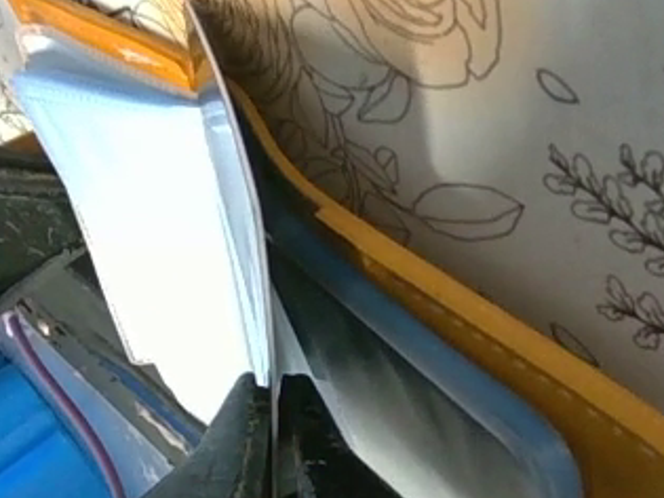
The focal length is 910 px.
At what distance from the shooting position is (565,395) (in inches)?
4.29

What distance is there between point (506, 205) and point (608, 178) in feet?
0.06

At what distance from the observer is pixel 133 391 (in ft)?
1.20

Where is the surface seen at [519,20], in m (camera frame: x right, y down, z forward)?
(0.017, -0.021, 0.085)

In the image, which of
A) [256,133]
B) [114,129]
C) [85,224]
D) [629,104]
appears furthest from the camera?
[85,224]

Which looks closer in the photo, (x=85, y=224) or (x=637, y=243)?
(x=637, y=243)

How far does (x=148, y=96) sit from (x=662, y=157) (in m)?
0.09

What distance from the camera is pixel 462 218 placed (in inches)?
4.43

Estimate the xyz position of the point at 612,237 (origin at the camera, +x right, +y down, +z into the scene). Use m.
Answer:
(0.028, -0.001, 0.094)

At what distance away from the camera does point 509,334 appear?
0.373ft

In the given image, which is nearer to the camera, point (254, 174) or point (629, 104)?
point (629, 104)

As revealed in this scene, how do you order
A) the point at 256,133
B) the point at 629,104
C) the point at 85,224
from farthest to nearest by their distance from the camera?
the point at 85,224 → the point at 256,133 → the point at 629,104

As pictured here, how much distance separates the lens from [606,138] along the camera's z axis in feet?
0.28

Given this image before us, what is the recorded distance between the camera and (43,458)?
0.77 m

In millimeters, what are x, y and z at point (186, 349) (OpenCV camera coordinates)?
(-32, 22, 197)

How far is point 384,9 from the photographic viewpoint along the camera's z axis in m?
0.10

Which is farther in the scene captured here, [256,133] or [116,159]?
[116,159]

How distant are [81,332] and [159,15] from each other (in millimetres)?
264

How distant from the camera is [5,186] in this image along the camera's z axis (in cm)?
19.3

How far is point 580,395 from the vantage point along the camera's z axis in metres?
0.11

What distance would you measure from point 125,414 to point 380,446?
31.4cm

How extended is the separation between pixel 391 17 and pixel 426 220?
3.0cm
